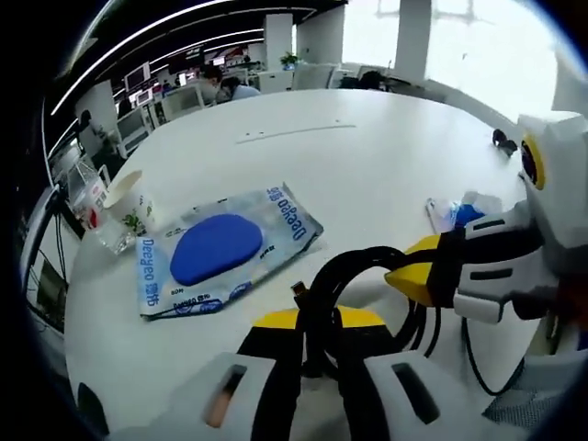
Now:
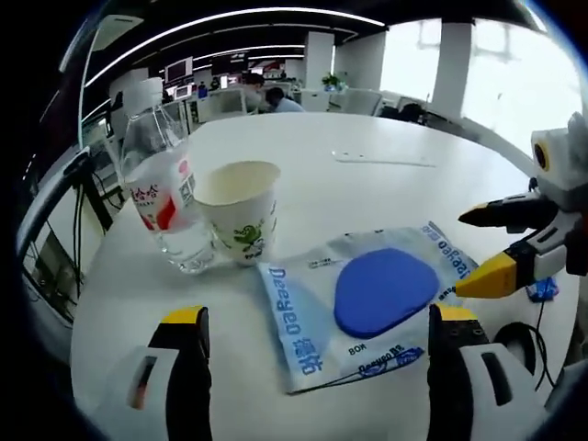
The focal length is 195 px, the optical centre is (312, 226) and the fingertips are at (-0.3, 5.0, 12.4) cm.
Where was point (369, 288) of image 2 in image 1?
[196, 247]
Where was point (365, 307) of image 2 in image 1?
[188, 261]
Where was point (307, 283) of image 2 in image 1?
[164, 247]
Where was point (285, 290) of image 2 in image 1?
[150, 253]
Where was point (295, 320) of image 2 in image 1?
[151, 271]
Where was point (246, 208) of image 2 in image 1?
[122, 204]
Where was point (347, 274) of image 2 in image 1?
[185, 238]
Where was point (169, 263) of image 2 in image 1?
[108, 249]
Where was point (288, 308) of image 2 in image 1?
[150, 264]
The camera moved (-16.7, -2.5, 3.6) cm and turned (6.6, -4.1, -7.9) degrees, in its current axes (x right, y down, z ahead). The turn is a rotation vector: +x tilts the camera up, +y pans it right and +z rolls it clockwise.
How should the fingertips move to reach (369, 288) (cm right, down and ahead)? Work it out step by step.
Match in image 1: (196, 247)
Lens distortion: too large to triangulate
Estimated depth: about 15.6 cm
Right of the camera: about 4.9 cm
Down from the camera: about 5.2 cm
Offset = (right, down, depth) - fingertips = (4.9, 5.2, 15.6) - (-0.3, 5.0, 12.4) = (5.2, 0.2, 3.2) cm
Between the fingers? no
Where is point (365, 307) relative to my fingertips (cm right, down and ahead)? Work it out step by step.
Match in image 1: (188, 261)
Lens distortion: too large to triangulate
Estimated depth: about 14.3 cm
Right of the camera: about 4.3 cm
Down from the camera: about 6.4 cm
Offset = (right, down, depth) - fingertips = (4.3, 6.4, 14.3) - (-0.3, 5.0, 12.4) = (4.6, 1.4, 1.9) cm
Between the fingers? no
